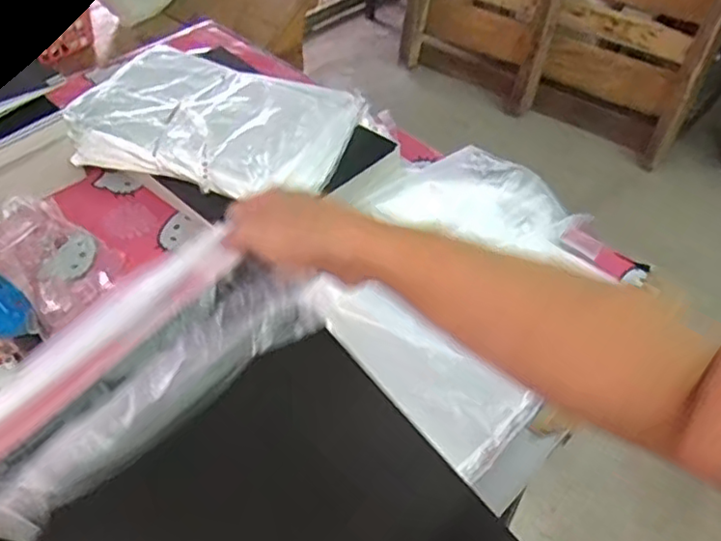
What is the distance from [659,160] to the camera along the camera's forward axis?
1751mm

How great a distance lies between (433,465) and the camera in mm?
477

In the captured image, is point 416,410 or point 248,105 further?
point 248,105

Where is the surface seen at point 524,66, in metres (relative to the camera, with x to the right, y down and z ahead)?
(0.530, -0.659, 2.038)

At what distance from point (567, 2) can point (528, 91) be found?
295mm

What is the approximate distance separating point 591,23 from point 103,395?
1.851 meters

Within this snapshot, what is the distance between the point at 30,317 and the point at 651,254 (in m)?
1.835

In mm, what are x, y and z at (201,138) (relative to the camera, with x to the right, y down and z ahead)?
(-195, -161, 771)

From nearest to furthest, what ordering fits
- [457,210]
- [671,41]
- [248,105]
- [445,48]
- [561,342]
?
[561,342] < [457,210] < [248,105] < [671,41] < [445,48]

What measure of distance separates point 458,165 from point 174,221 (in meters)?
0.360

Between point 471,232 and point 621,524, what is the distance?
78.4cm

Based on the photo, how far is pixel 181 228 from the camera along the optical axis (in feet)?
2.571

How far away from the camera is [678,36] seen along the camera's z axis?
69.08 inches

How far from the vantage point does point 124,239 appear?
0.766 m

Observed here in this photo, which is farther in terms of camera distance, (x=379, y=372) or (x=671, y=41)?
(x=671, y=41)

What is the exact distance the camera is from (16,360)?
2.109ft

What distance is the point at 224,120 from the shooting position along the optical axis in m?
0.806

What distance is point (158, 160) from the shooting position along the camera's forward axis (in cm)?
76.6

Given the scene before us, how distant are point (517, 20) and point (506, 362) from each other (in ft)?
6.072

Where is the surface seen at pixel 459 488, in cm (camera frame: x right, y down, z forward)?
(7.5, 16.4, 47.7)

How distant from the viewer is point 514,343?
15.14 inches

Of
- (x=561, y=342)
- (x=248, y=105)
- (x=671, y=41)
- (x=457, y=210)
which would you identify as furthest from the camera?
(x=671, y=41)

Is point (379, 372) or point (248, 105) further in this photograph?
point (248, 105)
